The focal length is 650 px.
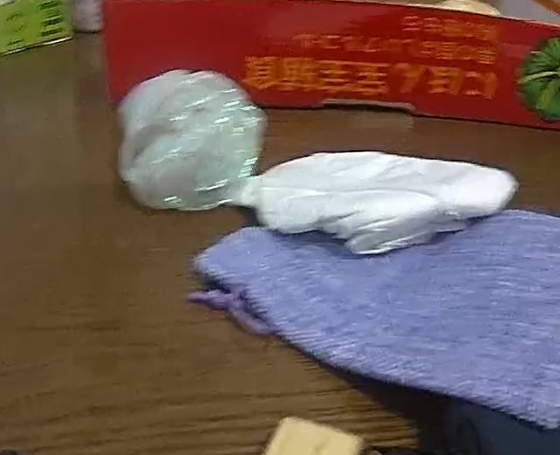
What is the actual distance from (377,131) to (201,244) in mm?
161

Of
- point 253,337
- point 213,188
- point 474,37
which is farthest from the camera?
point 474,37

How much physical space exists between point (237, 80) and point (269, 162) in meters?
0.084

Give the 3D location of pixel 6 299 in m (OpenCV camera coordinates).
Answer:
(-0.100, 0.025, 0.222)

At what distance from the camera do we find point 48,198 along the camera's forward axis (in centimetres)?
29.2

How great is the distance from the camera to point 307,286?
0.220m

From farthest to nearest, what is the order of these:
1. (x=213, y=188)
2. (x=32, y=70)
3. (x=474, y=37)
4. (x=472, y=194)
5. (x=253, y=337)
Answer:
(x=32, y=70), (x=474, y=37), (x=213, y=188), (x=472, y=194), (x=253, y=337)

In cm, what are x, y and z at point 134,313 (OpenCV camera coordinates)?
(-5.0, 2.9, 21.8)

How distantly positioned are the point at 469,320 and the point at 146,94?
0.171 meters

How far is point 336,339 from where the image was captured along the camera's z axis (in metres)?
0.197

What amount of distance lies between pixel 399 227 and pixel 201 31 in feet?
0.665

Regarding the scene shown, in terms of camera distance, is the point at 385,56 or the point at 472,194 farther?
the point at 385,56

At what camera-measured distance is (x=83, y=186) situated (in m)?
0.302

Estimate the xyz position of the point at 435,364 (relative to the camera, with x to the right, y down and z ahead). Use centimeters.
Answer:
(4.2, 3.6, 16.9)

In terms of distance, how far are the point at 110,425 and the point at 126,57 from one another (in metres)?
0.265

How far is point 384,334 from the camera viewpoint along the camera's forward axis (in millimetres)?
192

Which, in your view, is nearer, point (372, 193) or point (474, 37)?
point (372, 193)

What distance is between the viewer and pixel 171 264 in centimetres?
24.4

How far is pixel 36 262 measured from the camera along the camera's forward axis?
9.58 inches

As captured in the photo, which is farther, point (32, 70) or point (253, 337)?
point (32, 70)

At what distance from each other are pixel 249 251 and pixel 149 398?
0.235 ft

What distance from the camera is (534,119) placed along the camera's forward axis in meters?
0.398

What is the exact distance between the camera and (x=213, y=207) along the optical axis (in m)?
0.275
